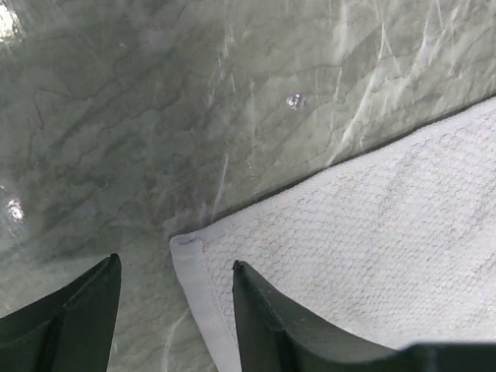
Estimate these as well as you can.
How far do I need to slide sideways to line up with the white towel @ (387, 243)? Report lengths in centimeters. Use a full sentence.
Taken left-right from the claw, the white towel @ (387, 243) is located 11.1 cm right.
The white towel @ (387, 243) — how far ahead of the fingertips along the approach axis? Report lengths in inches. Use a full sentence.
Along the gripper's pointing direction, the white towel @ (387, 243) lies ahead of the fingertips by 1.6 in.
